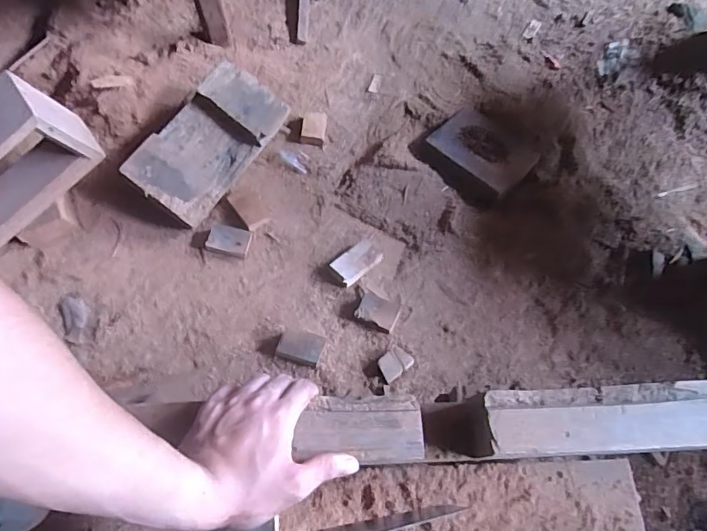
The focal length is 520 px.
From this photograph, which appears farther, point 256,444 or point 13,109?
point 13,109

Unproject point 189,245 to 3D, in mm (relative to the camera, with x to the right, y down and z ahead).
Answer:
(-297, -37, 940)

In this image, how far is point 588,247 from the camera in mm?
955

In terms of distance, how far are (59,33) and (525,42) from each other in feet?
3.368

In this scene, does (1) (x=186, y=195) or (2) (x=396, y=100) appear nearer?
(1) (x=186, y=195)

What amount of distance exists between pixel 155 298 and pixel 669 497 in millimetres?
890

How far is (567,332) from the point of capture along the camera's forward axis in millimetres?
892

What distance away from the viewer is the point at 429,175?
0.990 metres

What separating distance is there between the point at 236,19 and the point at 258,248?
0.538 meters

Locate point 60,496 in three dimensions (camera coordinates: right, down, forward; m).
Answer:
(-0.135, 0.106, 0.238)

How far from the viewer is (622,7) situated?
1.267m

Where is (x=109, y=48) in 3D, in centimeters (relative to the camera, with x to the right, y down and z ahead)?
(-51.6, -45.7, 109.4)

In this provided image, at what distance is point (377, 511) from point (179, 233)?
656 mm

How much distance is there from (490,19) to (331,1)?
382 mm

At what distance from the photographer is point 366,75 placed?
1.131 metres

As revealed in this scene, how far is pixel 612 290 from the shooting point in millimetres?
925

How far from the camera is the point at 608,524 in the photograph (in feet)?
1.542

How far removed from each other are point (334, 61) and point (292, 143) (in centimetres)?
24.6

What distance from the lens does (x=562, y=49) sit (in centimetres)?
118.7

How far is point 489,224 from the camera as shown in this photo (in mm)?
967

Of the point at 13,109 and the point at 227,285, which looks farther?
the point at 227,285

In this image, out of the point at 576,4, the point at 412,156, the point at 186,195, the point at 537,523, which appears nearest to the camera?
the point at 537,523

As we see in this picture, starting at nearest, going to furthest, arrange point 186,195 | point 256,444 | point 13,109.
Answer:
point 256,444 < point 13,109 < point 186,195
